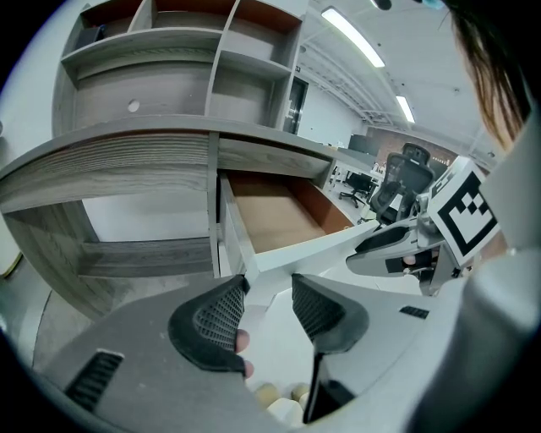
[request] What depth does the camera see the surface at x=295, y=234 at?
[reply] That's 21.0 centimeters.
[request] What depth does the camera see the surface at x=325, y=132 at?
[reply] That's 325.9 centimeters.
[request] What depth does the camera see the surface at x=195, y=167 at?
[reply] That's 13.4 centimeters.
